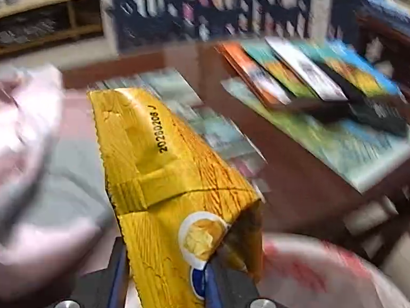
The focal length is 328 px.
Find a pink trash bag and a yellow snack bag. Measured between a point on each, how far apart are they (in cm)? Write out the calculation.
Pink trash bag: at (347, 287), depth ≈ 25.1 cm
Yellow snack bag: at (177, 207), depth ≈ 11.1 cm
Gap across the image ≈ 18.7 cm
Depth gap = 25.1 - 11.1 = 14.0 cm
Total distance = sqrt(gap across the image^2 + depth gap^2) = sqrt(18.7^2 + 14.0^2) = 23.4 cm
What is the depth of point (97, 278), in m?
0.092
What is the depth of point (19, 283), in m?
0.238
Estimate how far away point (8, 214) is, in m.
0.313
